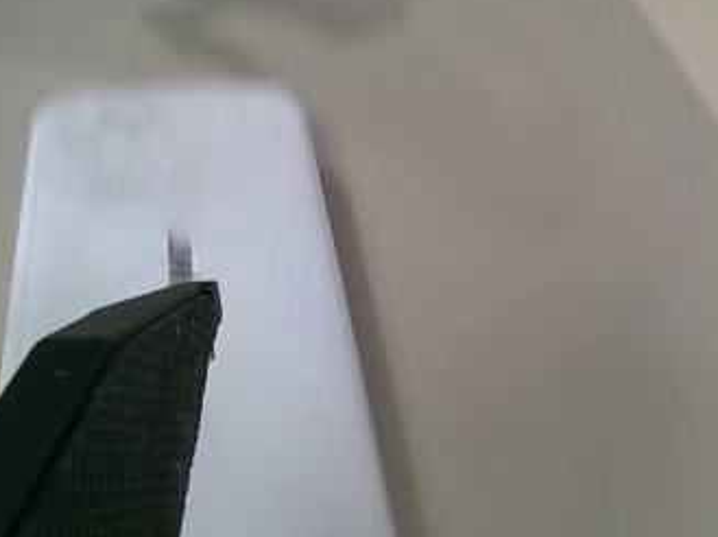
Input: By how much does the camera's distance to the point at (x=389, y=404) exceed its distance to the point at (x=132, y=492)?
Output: 6.0 inches
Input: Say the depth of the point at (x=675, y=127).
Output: 13.3 inches
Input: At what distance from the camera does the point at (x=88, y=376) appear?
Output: 2.9 inches
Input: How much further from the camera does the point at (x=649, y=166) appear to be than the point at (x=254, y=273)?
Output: 3.4 inches
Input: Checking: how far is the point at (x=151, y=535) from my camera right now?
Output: 3.3 inches
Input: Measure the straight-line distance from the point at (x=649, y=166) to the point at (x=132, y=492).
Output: 11.1 inches
